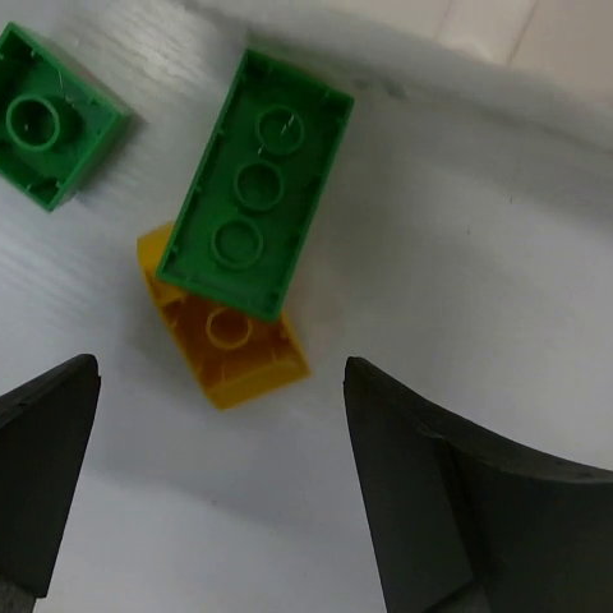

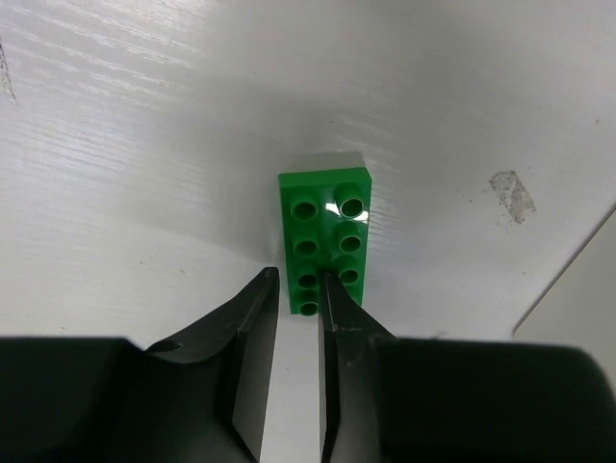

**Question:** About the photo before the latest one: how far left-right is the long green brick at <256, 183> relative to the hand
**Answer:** 0.010 m right

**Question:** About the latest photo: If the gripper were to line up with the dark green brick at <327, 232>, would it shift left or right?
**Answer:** Right

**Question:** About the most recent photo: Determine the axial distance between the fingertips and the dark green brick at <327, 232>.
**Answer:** 0.006 m

